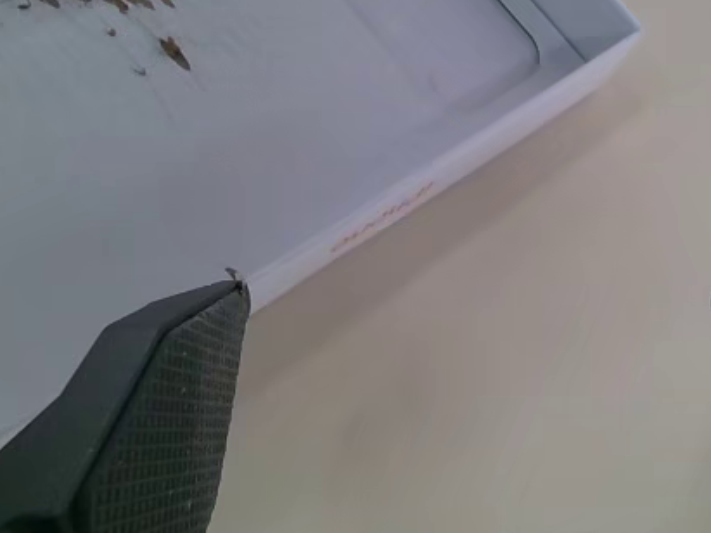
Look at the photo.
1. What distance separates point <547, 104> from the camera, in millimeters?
197
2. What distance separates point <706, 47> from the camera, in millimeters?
245
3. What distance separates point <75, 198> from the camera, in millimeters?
178
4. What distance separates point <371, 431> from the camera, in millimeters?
166
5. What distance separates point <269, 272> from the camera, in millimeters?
153
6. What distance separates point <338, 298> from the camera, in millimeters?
179
